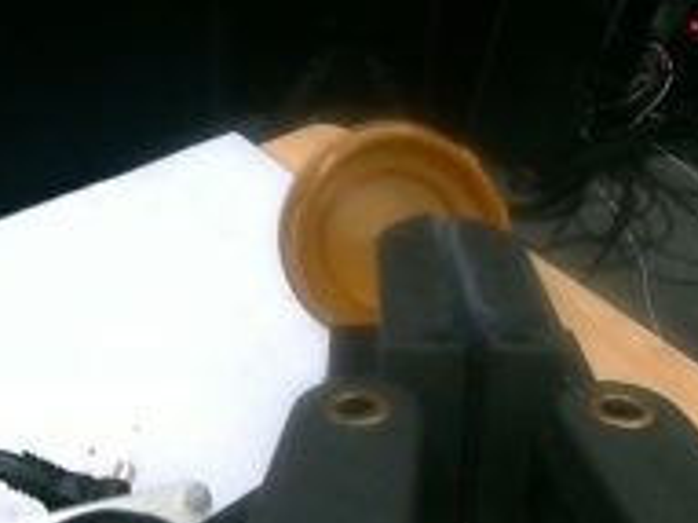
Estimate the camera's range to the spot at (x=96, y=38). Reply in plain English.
The z-distance from the camera to the spot at (x=96, y=38) is 122.4 cm.

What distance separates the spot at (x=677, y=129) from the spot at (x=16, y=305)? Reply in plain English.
The distance from the spot at (x=677, y=129) to the spot at (x=16, y=305) is 183.3 cm.

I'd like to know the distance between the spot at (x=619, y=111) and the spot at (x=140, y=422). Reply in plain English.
The real-world distance between the spot at (x=619, y=111) and the spot at (x=140, y=422) is approximately 165.2 cm.

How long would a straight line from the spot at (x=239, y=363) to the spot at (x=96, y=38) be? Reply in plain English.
A straight line from the spot at (x=239, y=363) to the spot at (x=96, y=38) would be 93.7 cm long.

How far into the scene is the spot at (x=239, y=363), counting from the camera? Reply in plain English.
In this image, the depth of the spot at (x=239, y=363) is roughly 43.9 cm.

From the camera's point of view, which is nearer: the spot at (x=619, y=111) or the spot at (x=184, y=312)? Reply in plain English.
In the comparison between the spot at (x=619, y=111) and the spot at (x=184, y=312), the closer to the camera is the spot at (x=184, y=312).

